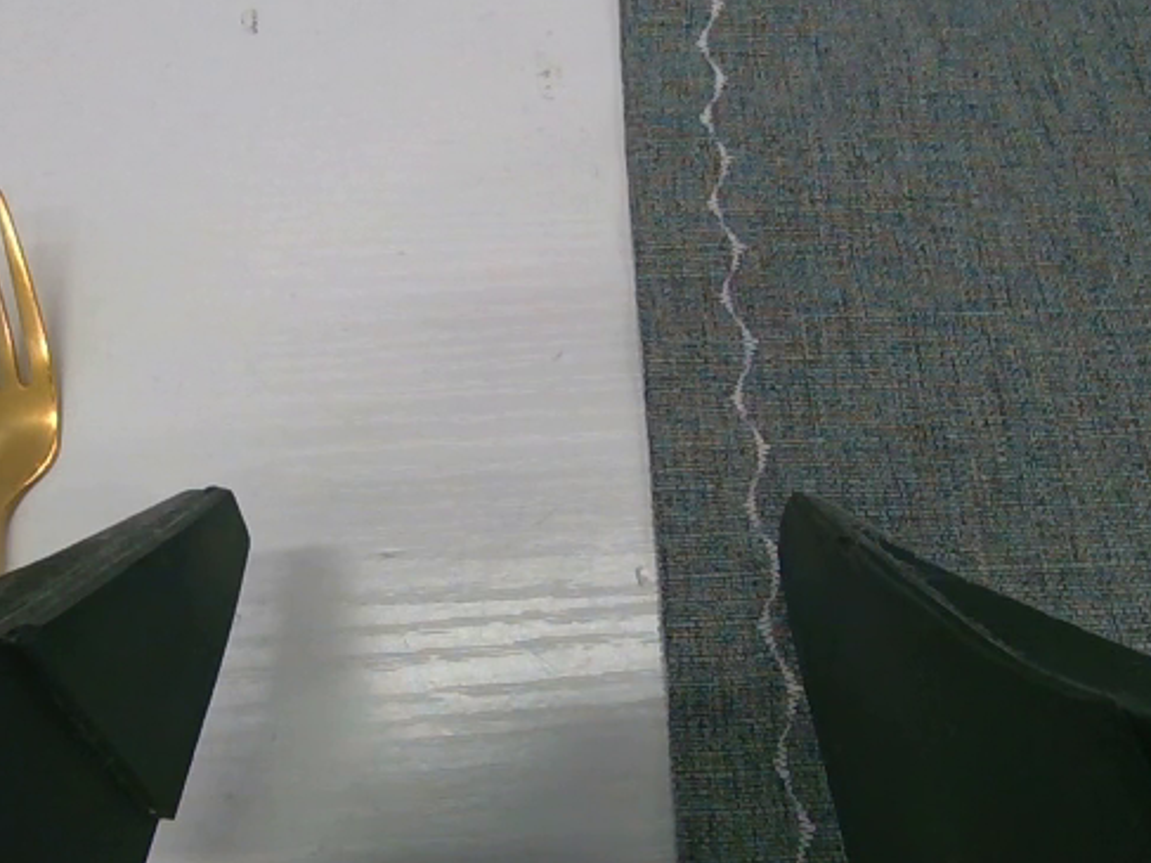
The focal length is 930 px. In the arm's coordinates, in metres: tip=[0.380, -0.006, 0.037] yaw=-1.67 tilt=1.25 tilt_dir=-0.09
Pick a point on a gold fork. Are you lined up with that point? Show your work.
Gold fork: pixel (1, 426)
Going straight down, the gripper lands at: (519, 555)
Gap right in the image ≈ -0.110 m
Gap up in the image ≈ 0.025 m
Image right, in the arm's axes = (cos(yaw), sin(yaw)) = (cos(-1.67), sin(-1.67)) = (-0.099, -0.995)
Image up, in the arm's axes = (-sin(yaw), cos(yaw)) = (0.995, -0.099)
Move = gap right × image right + gap up × image up = -0.110 × (-0.099, -0.995) + 0.025 × (0.995, -0.099) = (0.036, 0.107) m
Target = tip + move = (0.380, -0.006) + (0.036, 0.107) = (0.416, 0.101) m
Length of the move = √(0.036² + 0.107²) = 0.113 m
Lined up (within 0.02 m)? 0.113 ≥ 0.02, so no
